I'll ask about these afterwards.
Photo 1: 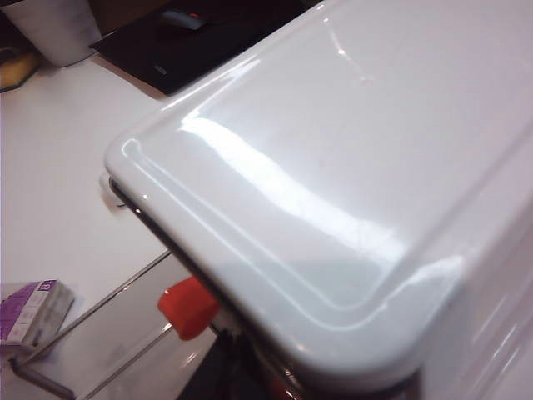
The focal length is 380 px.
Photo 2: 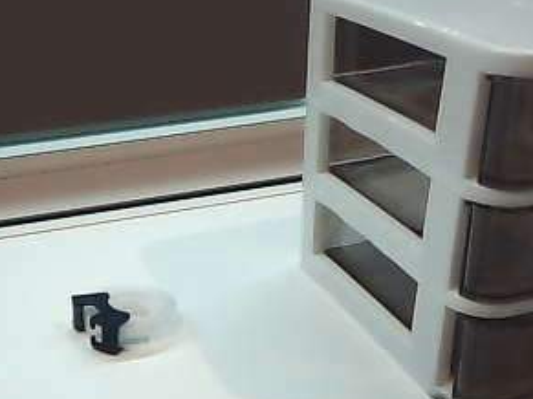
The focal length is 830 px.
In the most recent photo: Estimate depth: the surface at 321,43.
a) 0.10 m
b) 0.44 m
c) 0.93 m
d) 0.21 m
b
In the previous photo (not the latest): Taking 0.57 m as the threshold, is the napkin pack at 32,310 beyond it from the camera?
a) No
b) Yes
a
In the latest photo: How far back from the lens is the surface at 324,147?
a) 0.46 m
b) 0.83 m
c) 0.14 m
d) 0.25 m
a
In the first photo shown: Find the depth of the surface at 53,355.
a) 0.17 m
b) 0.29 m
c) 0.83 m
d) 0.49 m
b
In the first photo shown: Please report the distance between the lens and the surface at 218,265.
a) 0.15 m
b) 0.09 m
b
